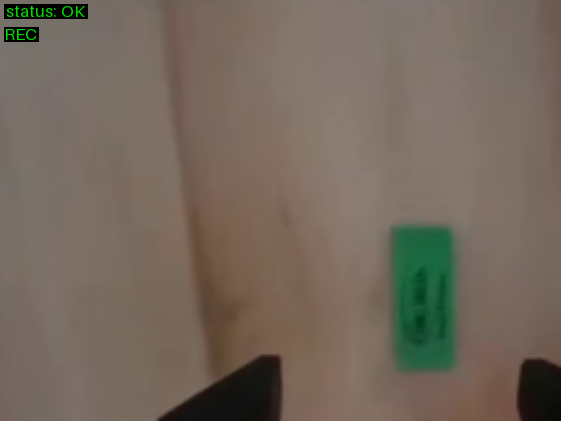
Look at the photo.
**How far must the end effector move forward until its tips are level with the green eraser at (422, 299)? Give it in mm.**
87 millimeters in the pointing direction.

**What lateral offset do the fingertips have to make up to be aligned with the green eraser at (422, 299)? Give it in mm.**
That's 11 millimeters to the right.

